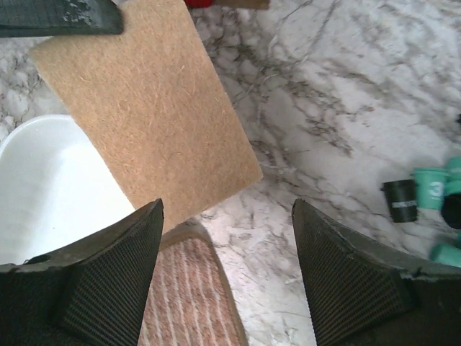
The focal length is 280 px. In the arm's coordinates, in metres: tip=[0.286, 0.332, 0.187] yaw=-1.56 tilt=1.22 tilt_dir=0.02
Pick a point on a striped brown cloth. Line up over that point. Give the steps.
Striped brown cloth: pixel (191, 310)
Going straight down, the gripper lands at: (232, 243)
Gap right in the image ≈ -0.039 m
Gap up in the image ≈ -0.065 m
Image right, in the arm's axes = (cos(yaw), sin(yaw)) = (cos(-1.56), sin(-1.56)) = (0.011, -1.000)
Image up, in the arm's axes = (-sin(yaw), cos(yaw)) = (1.000, 0.011)
Move = gap right × image right + gap up × image up = -0.039 × (0.011, -1.000) + (-0.065) × (1.000, 0.011) = (-0.065, 0.038) m
Target = tip + move = (0.286, 0.332) + (-0.065, 0.038) = (0.221, 0.370) m
Distance to move = √((-0.065)² + 0.038²) = 0.075 m
Already lined up (within 0.02 m)? 0.075 ≥ 0.02, so no
